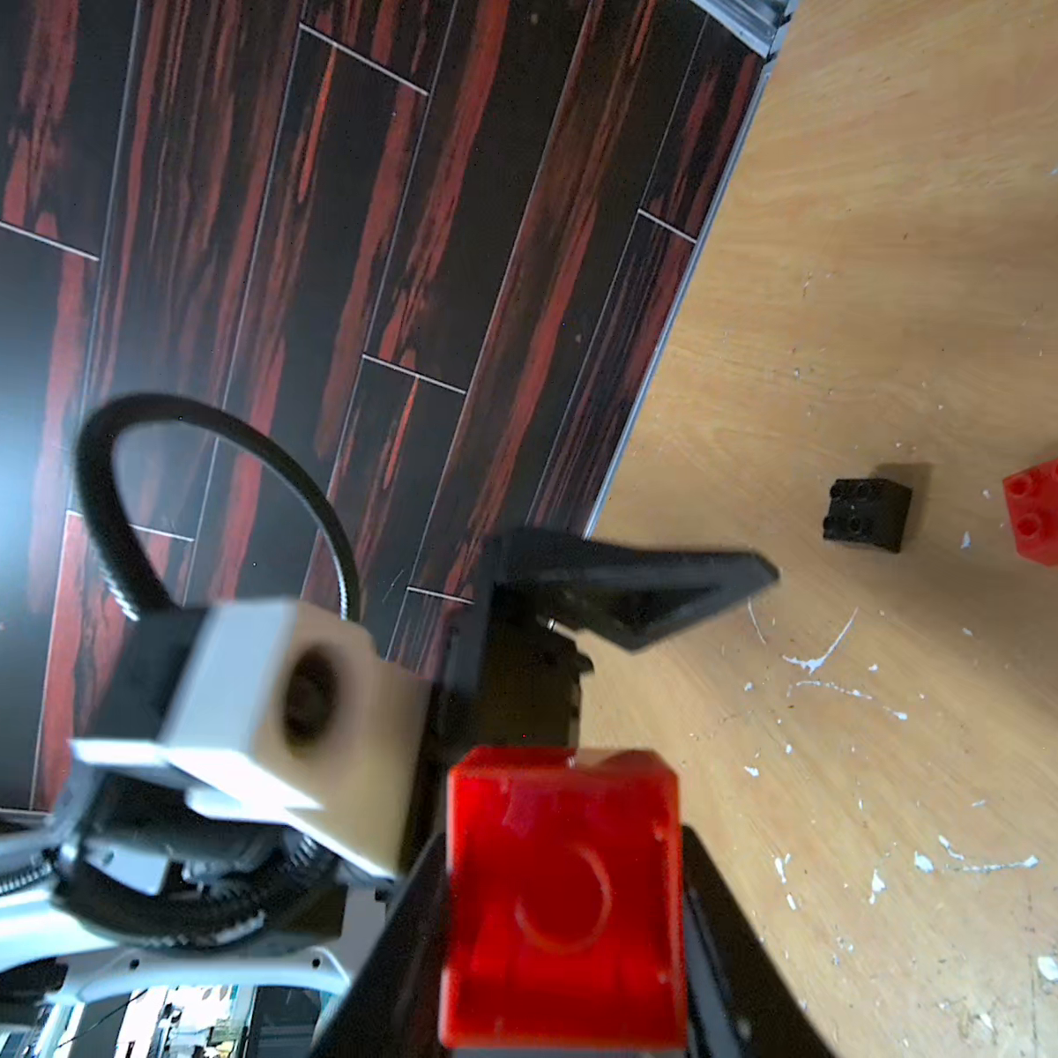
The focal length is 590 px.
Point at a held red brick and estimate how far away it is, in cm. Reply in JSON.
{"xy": [559, 897], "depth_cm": 7.7}
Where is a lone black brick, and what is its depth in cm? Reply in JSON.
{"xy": [868, 513], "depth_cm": 29.4}
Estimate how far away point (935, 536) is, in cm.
27.9
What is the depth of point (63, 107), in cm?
49.6
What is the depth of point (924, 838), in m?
0.25
